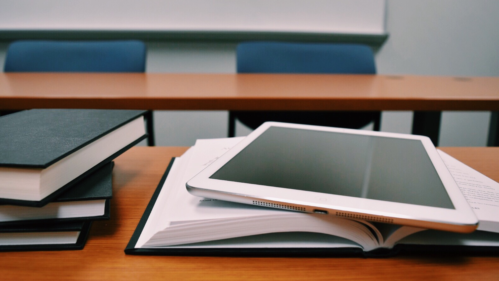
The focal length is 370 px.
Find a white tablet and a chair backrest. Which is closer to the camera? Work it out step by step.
White tablet: pixel (340, 176), depth ≈ 25.6 cm
Chair backrest: pixel (76, 56), depth ≈ 100.5 cm
Comparison: 25.6 < 100.5
Answer: white tablet
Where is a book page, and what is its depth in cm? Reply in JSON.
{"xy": [223, 216], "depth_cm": 22.9}
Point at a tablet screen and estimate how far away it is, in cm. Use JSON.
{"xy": [339, 166], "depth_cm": 27.3}
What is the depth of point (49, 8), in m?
1.332
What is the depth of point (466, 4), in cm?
147.2
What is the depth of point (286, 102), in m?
0.544
